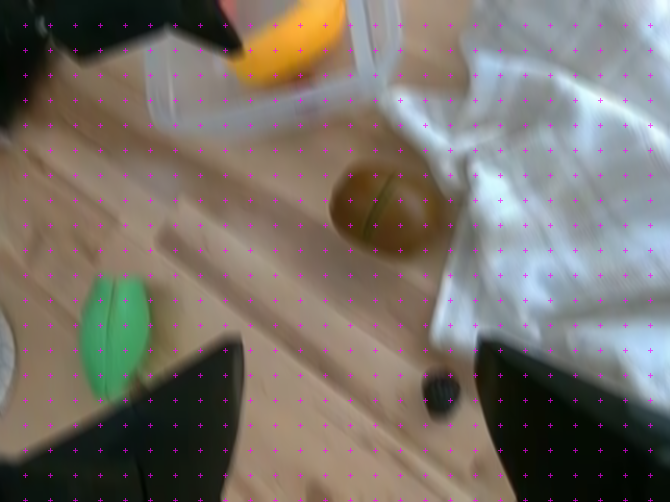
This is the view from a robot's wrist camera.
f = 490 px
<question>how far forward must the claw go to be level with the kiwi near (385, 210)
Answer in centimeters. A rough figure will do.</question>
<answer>Approximately 19 cm</answer>
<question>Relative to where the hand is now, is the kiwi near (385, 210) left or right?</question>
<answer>Right</answer>
